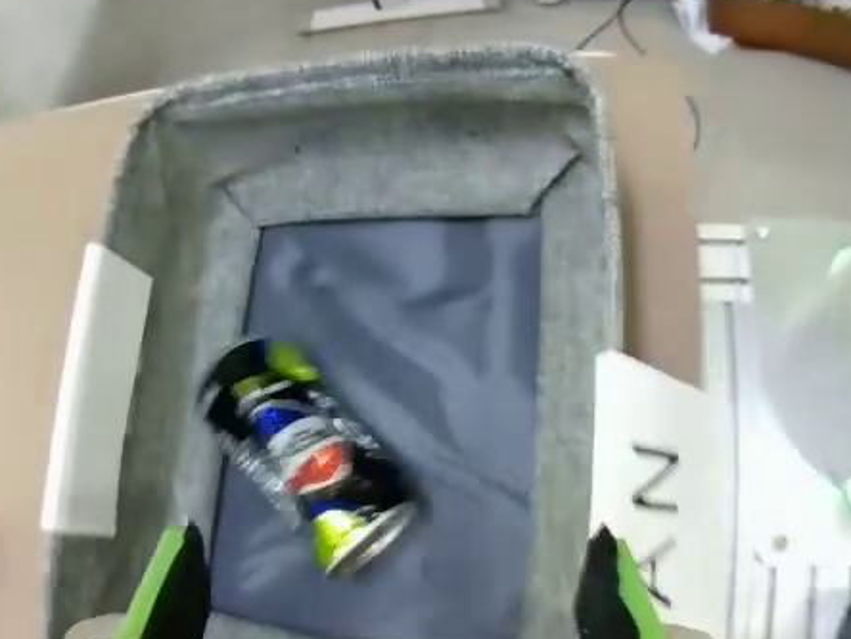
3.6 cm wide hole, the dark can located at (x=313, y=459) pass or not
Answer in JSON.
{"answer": false}
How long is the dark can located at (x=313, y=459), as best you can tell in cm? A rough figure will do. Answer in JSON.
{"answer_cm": 11}
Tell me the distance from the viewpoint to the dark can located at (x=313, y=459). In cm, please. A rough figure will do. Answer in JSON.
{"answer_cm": 30}
